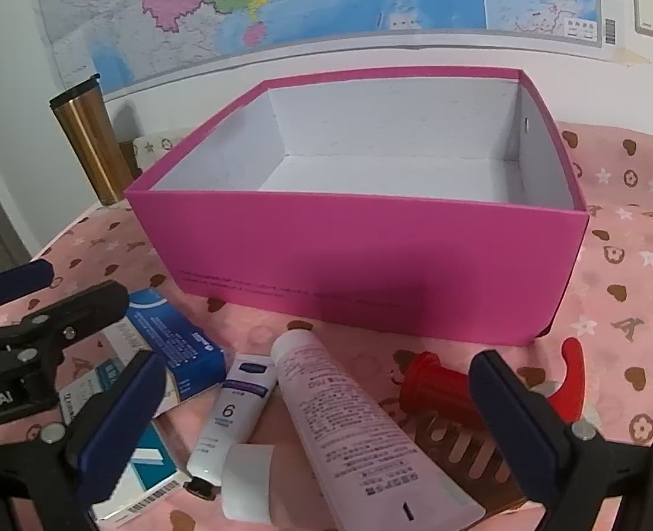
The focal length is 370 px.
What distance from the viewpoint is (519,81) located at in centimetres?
28.7

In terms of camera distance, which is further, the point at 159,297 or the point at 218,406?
the point at 159,297

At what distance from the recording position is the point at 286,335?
0.212m

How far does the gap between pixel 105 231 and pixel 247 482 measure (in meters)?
0.405

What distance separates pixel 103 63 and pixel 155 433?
0.617 meters

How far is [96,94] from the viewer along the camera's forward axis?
40.6 cm

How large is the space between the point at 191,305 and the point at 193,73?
35.7 centimetres

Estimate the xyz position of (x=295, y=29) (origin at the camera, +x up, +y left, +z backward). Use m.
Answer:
(0.277, 0.035, -0.366)

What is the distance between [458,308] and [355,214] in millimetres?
83

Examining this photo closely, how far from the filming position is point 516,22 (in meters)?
0.275

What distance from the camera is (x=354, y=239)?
189mm

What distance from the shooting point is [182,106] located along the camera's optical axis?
496mm

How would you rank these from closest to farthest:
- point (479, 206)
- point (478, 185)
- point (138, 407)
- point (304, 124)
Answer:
point (138, 407) → point (479, 206) → point (478, 185) → point (304, 124)

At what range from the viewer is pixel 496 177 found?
33.7cm

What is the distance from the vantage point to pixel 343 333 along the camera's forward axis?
245 millimetres

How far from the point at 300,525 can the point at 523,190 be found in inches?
12.96

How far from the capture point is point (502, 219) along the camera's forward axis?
5.88 inches

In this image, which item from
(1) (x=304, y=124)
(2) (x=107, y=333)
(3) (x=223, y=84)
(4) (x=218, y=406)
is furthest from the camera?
(3) (x=223, y=84)

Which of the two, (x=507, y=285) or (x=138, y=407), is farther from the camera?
(x=507, y=285)

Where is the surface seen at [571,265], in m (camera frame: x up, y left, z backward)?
(-0.001, -0.122, -0.152)

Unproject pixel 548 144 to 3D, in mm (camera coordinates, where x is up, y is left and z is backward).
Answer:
(82, -154, -209)

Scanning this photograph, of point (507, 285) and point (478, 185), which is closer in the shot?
point (507, 285)

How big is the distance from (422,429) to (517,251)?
0.103 metres
